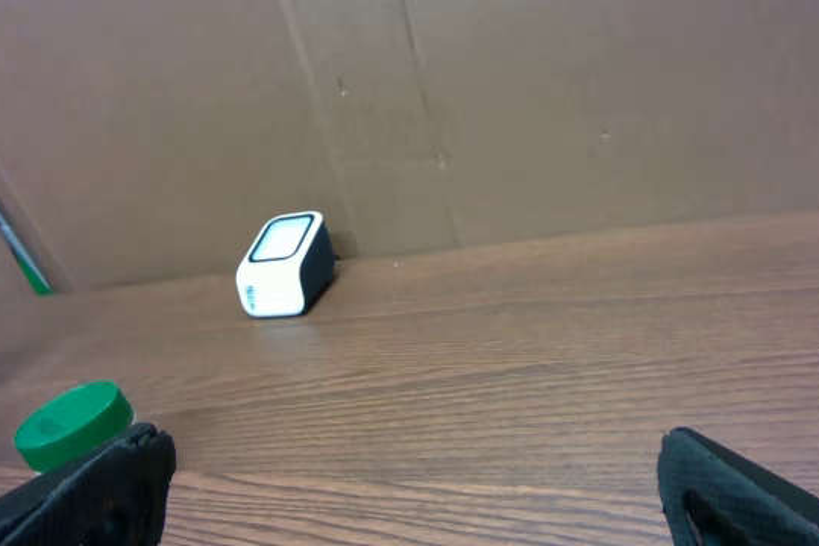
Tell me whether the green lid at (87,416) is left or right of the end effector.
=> left
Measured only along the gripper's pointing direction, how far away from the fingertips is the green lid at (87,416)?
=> 18.7cm
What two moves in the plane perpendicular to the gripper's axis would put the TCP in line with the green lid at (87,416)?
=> 23.1cm to the left / 15.6cm down
